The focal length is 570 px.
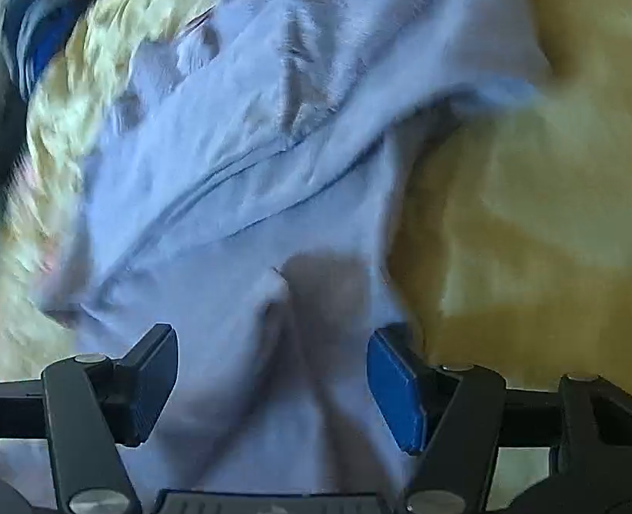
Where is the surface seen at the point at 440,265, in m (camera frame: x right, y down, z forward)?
(0.035, 0.003, 0.157)

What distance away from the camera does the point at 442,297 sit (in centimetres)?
15.4

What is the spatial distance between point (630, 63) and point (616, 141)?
0.069ft

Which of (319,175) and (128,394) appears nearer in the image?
(128,394)

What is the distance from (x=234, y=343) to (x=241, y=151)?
3.57 inches

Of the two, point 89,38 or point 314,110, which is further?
point 89,38

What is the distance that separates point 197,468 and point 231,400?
1.35 inches

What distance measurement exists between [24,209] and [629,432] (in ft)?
2.343

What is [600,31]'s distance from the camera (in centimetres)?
13.0

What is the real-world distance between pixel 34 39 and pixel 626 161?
0.852 m

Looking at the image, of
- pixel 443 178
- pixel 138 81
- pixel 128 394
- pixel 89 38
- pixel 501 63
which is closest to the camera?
pixel 128 394

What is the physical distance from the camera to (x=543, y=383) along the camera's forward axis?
123 mm

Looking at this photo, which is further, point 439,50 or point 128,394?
point 439,50

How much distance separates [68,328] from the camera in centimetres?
42.1

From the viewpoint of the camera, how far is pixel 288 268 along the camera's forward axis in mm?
211

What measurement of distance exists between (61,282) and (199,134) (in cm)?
16.8

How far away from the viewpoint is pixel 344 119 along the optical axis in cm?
19.4

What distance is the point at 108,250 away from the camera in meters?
0.362

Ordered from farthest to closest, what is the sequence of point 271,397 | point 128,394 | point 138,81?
1. point 138,81
2. point 271,397
3. point 128,394

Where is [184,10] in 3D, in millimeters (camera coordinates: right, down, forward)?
(-99, -188, 402)

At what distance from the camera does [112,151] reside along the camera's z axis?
397mm

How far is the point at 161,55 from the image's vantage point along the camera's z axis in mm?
386

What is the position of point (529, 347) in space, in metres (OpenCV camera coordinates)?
(0.051, 0.022, 0.129)
